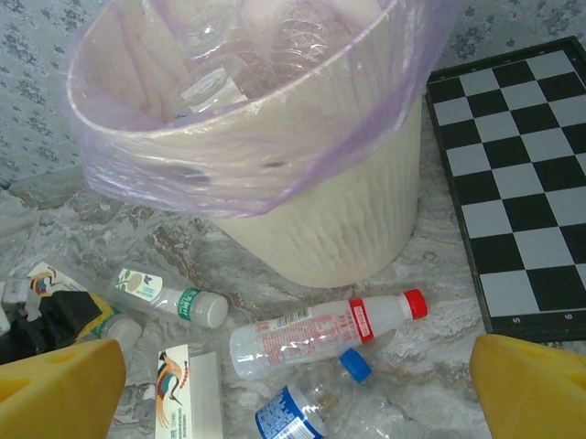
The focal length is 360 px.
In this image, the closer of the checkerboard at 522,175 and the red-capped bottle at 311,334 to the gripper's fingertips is the red-capped bottle.
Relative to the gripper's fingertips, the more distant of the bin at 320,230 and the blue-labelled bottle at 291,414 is the blue-labelled bottle.
